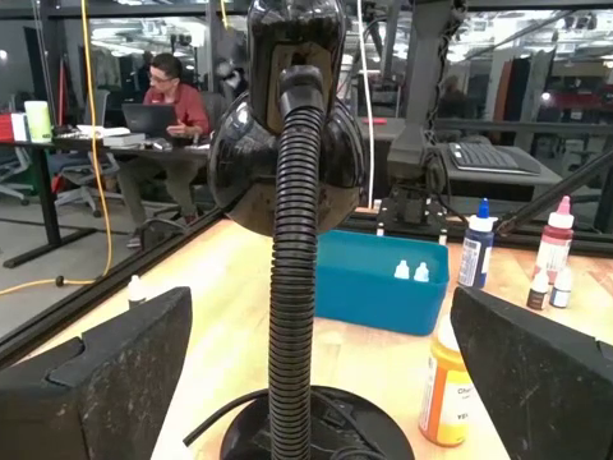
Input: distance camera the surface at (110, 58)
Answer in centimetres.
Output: 354.9 centimetres
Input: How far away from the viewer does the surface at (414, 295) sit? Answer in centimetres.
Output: 43.5 centimetres
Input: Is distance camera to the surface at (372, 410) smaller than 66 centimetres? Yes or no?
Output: Yes
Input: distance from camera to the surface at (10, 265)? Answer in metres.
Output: 2.495 metres
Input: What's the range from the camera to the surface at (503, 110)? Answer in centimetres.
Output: 318.2 centimetres
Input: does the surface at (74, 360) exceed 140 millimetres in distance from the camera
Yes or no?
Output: No
